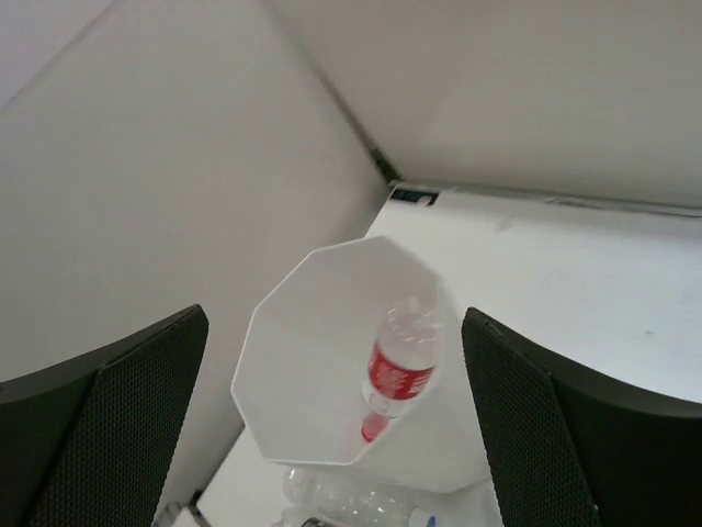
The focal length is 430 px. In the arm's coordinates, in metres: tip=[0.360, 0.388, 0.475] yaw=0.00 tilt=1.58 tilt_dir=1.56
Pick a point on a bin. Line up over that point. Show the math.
Bin: at (296, 351)
Where the gripper would land: (581, 523)
Error right in the picture ≈ -0.205 m
Error up in the picture ≈ 0.151 m
Picture right, in the arm's axes = (cos(yaw), sin(yaw)) = (cos(0.00), sin(0.00)) = (1.000, 0.000)
Picture up, in the arm's axes = (-sin(yaw), cos(yaw)) = (0.000, 1.000)
Move = error right × picture right + error up × picture up = -0.205 × (1.000, 0.000) + 0.151 × (0.000, 1.000) = (-0.205, 0.151) m
Goal = tip + move = (0.360, 0.388) + (-0.205, 0.151) = (0.155, 0.539) m
Distance to move = √((-0.205)² + 0.151²) = 0.255 m
Lined up before moving (within 0.02 m)? 0.255 ≥ 0.02, so no
